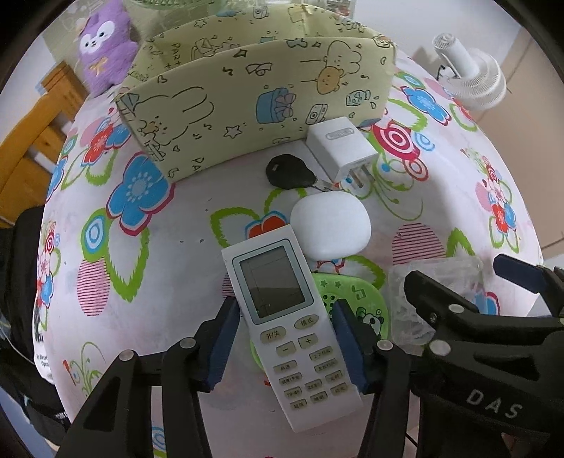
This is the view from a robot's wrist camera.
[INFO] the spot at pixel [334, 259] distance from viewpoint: 14 centimeters
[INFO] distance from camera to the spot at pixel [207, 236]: 15 centimeters
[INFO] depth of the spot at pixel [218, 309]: 14 centimeters
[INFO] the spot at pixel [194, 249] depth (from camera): 15 centimeters
